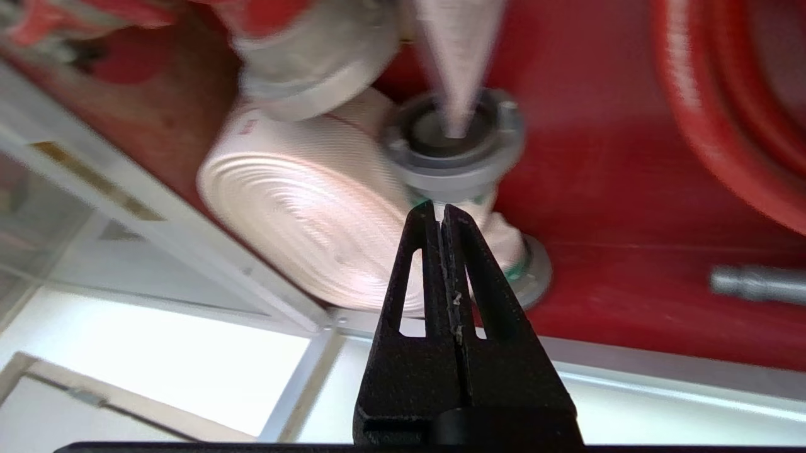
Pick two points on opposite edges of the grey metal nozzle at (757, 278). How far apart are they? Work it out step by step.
Actual size ≈ 3.1 cm
Opposite edges: (756, 300), (759, 265)
Apparent size = sqrt((759 - 756)^2 + (300 - 265)^2) = 35 px
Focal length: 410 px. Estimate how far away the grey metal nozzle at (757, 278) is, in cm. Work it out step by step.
Depth = focal length * actual size / apparent size = 410 * 3.1 / 35 = 36.3 cm
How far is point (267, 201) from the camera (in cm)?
33.5
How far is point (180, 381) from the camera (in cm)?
64.8
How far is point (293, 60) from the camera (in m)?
0.219
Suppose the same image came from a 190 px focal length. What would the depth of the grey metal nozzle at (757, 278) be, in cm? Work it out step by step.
Depth = focal length * actual size / apparent size = 190 * 3.1 / 35 = 16.8 cm
